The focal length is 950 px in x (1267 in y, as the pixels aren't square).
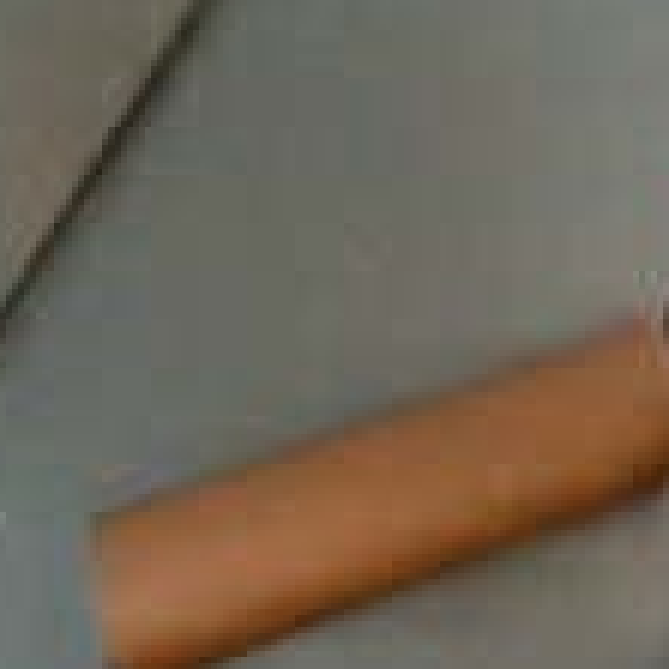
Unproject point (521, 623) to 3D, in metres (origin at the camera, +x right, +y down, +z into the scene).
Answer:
(0.047, 0.055, 0.237)

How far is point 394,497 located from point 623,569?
6.2cm

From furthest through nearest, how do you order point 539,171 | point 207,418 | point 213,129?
point 213,129 → point 539,171 → point 207,418

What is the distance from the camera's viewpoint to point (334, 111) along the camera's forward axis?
0.32 m

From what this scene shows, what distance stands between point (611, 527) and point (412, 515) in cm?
5.5

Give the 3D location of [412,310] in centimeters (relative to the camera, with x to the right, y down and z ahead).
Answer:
(2.4, -0.5, 28.1)

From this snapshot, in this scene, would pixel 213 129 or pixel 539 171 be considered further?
pixel 213 129

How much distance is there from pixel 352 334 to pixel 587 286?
71 millimetres

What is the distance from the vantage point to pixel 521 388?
24.0 centimetres

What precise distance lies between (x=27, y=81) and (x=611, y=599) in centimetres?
20.8

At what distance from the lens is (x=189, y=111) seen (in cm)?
32.6

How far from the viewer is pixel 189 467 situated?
0.27 m

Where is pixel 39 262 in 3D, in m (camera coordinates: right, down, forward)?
(-0.092, -0.017, 0.305)

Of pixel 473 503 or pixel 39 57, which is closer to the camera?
pixel 473 503

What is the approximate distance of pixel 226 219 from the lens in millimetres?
304

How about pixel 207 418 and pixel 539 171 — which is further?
pixel 539 171

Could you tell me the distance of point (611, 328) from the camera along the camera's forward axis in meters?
0.25

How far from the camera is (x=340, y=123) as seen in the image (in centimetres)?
31.6

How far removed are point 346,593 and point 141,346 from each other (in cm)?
9.2

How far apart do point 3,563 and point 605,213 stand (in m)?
0.19

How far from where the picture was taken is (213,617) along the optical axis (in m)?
0.23

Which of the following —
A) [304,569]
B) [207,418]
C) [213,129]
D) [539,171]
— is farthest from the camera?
[213,129]

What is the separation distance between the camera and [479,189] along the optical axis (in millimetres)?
298
